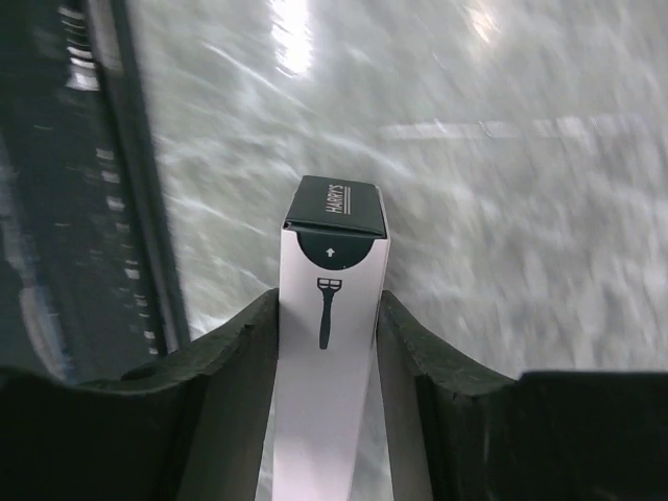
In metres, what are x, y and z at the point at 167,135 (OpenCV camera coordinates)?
(-0.083, -0.054, 0.193)

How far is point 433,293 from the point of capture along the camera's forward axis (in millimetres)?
201

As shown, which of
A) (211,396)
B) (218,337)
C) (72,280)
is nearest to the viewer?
(211,396)

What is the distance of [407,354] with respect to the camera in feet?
0.287

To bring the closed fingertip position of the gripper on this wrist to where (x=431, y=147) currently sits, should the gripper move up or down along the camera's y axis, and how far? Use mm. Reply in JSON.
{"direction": "up", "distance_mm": 62}

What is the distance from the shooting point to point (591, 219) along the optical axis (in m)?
0.179

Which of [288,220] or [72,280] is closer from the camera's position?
[288,220]

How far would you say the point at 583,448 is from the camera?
0.097 feet

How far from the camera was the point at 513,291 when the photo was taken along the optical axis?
0.195m

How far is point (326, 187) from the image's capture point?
158 mm

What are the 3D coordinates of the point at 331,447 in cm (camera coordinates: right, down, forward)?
(-0.4, 7.6, 15.6)

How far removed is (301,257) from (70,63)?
0.155 meters

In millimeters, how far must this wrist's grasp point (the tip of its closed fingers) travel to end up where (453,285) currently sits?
77

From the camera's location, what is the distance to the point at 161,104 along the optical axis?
189 mm

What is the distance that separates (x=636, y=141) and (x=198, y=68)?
18.8 cm

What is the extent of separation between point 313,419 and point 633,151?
16.7 cm

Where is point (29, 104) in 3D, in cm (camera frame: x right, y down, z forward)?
(-15.0, -6.9, 19.5)

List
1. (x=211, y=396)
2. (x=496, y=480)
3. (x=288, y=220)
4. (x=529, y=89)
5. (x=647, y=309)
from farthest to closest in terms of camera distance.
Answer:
(x=647, y=309), (x=529, y=89), (x=288, y=220), (x=211, y=396), (x=496, y=480)

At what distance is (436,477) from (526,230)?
5.78 inches

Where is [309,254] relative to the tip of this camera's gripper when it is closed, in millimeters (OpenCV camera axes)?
(-5, -17, -24)

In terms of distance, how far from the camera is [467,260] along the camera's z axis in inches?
7.58

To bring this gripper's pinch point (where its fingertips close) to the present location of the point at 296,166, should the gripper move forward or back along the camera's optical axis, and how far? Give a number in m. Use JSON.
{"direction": "forward", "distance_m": 0.040}

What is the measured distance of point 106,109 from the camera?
194 millimetres

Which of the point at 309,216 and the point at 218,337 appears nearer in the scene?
the point at 218,337

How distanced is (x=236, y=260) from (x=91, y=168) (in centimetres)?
8.5

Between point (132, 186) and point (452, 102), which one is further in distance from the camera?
point (132, 186)

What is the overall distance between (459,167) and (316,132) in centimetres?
6.5
